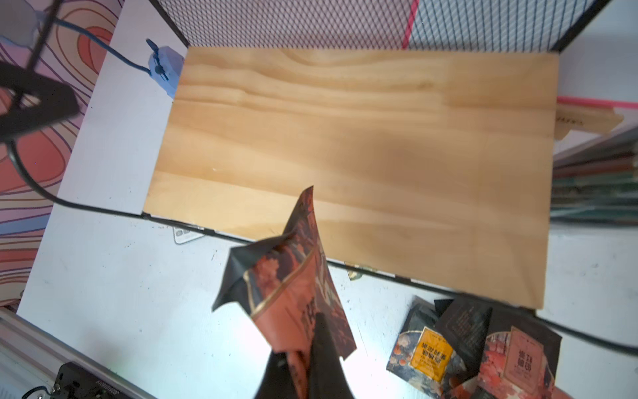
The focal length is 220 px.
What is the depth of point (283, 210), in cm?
16.7
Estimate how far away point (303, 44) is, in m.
0.199
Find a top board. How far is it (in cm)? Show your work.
Location: (417, 136)
Endpoints: (159, 154), (550, 181)
Span in pixels = √((550 - 159)² + (181 - 154)²) = 392 px
True span ≈ 28.8 cm
Distance = focal length × true span / span in pixels = 220 × 28.8 / 392 = 16.2 cm
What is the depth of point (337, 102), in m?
0.174
